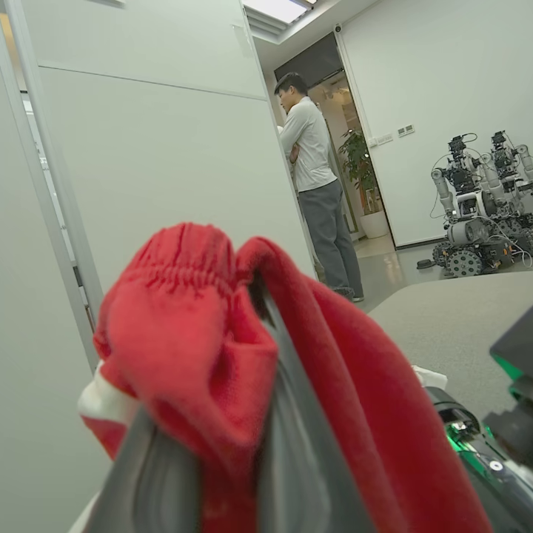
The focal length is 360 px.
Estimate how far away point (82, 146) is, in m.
0.90
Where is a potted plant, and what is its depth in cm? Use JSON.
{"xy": [374, 224], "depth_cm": 456.3}
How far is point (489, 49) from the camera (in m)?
2.87
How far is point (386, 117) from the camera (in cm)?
361.3
